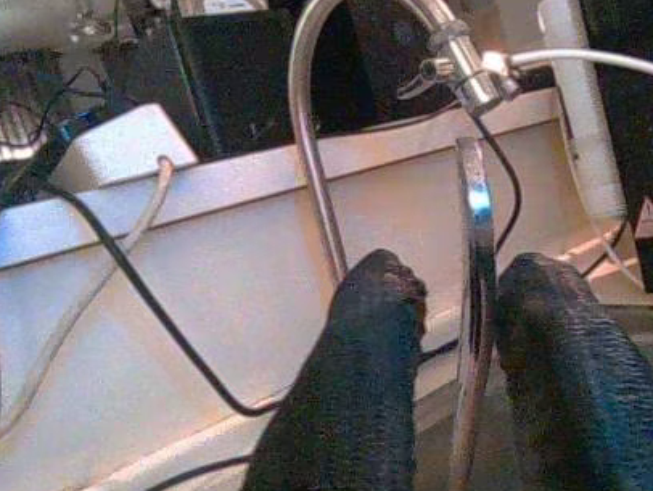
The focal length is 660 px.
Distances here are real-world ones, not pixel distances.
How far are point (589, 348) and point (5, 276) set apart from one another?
44.1 cm

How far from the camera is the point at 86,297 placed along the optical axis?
45.7 centimetres

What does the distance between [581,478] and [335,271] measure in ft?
1.478

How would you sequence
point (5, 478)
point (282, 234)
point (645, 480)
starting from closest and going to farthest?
point (645, 480) → point (5, 478) → point (282, 234)

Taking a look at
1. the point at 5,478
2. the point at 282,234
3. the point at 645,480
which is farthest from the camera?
the point at 282,234

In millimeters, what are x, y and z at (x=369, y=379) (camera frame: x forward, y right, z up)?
(71, 5, -15)

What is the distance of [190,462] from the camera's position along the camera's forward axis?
49.5cm

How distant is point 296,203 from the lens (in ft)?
1.876

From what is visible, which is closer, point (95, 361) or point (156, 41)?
point (95, 361)

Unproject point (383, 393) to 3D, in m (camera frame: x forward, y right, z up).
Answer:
(0.070, 0.006, -0.016)

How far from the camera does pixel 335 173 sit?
1.879 ft

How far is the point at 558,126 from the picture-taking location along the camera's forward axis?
751 mm

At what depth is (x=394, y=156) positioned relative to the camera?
0.604 m

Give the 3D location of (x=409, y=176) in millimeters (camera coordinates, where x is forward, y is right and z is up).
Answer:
(648, 84, 68)

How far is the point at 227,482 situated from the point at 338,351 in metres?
0.452

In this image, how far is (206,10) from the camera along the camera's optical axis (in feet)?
2.055

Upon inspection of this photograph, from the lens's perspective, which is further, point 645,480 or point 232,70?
point 232,70

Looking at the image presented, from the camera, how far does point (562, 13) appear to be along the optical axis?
0.612m

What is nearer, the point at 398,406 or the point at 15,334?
the point at 398,406

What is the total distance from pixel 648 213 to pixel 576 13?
0.208 meters

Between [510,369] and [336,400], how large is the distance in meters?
0.031

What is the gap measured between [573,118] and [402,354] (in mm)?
647

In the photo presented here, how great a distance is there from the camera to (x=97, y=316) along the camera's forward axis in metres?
0.475
